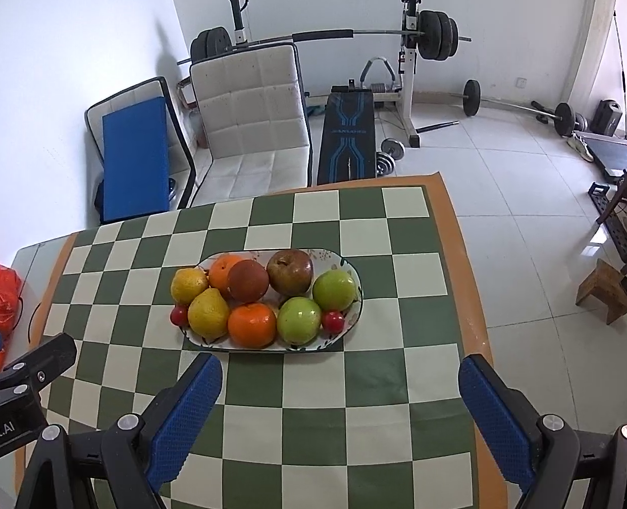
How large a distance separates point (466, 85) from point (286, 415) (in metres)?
2.370

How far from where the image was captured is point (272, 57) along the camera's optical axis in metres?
0.884

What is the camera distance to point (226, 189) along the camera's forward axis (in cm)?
105.4

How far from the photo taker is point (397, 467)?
0.959 ft

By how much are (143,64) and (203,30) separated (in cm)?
60.5

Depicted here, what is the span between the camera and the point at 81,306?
0.486m

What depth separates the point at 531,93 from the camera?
1821 mm

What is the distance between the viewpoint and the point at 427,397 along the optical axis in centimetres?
33.7

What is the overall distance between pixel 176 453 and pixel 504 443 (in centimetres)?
9.7

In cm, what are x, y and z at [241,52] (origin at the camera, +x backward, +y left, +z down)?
(-87.9, 25.9, -68.9)

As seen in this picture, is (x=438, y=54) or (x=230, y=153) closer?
(x=230, y=153)

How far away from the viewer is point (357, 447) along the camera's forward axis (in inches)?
12.38

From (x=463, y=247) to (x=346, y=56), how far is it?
188.2 cm

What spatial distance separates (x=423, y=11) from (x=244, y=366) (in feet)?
6.116

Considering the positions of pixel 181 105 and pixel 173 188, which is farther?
pixel 181 105

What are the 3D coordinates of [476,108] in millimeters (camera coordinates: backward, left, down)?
(-1819, -1131, -1064)

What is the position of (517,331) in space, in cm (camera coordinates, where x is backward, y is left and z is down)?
(-102.9, -81.5, 30.5)

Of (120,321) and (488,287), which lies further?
(488,287)

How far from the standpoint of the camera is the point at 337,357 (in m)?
0.385

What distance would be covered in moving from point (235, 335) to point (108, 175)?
3.271 ft

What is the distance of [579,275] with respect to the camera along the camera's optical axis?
111.0cm

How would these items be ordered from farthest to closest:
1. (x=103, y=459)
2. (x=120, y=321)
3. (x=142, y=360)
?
(x=120, y=321), (x=142, y=360), (x=103, y=459)

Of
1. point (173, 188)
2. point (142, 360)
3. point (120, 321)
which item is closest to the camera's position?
point (142, 360)
